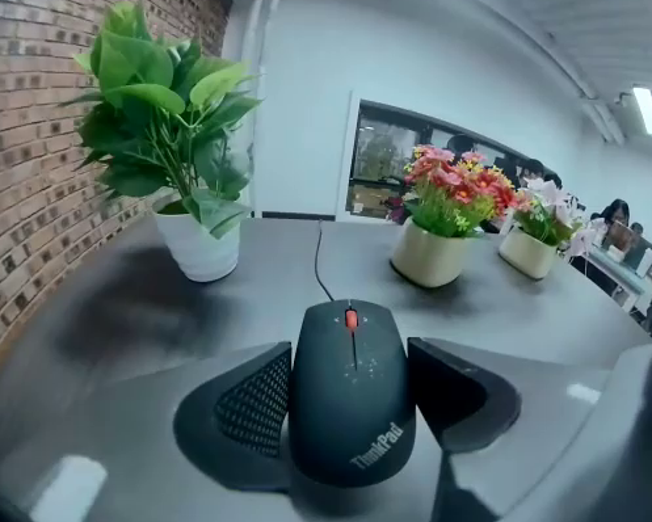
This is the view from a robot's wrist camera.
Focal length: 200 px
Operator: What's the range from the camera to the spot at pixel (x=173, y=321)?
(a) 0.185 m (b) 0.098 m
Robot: (a)
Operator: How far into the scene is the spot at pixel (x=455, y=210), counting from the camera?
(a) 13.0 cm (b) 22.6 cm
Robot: (b)
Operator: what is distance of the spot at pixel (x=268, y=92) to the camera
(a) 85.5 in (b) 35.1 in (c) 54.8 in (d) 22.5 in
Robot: (c)
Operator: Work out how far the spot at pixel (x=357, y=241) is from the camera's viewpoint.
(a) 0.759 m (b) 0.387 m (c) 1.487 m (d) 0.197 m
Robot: (b)
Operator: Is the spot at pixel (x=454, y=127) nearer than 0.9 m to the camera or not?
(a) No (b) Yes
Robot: (a)
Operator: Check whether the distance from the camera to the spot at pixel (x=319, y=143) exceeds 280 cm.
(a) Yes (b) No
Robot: (b)
